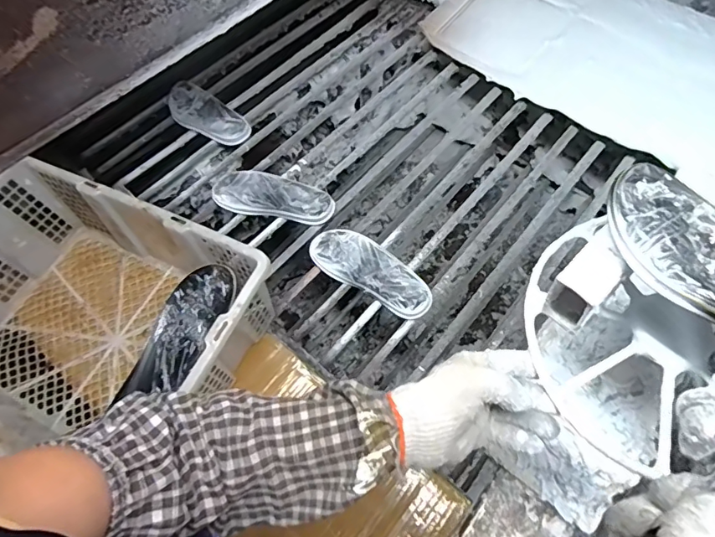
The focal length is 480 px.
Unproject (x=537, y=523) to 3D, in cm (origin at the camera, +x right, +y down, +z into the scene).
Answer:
(22.4, 31.2, 59.9)

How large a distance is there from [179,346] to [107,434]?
30.3cm

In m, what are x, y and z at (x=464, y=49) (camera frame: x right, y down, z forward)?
(0.256, -0.523, 1.110)

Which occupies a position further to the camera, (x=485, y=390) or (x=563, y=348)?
(x=563, y=348)

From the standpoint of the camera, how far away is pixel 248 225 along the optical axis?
4.126 feet

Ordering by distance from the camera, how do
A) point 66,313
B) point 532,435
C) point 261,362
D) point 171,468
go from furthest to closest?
point 66,313 → point 261,362 → point 532,435 → point 171,468

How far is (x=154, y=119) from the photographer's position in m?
1.122

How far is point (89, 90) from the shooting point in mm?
836

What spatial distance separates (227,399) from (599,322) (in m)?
0.510

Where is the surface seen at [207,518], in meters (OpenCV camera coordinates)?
(-0.122, 0.205, 0.421)

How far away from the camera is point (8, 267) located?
84.2cm

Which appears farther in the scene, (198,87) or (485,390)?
(198,87)

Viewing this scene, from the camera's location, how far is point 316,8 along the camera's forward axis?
1302 mm

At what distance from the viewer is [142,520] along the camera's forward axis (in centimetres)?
36.4

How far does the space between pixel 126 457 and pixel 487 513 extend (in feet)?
1.467

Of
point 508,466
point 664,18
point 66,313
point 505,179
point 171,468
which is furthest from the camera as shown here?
point 505,179

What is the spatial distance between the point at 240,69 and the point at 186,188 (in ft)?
1.188

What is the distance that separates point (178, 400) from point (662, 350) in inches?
17.78

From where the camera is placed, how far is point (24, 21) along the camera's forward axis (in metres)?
0.715

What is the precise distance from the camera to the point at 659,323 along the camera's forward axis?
1.513 ft

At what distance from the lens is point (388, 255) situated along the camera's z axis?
0.863m

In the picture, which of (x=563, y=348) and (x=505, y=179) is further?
(x=505, y=179)

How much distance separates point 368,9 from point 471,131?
439 mm
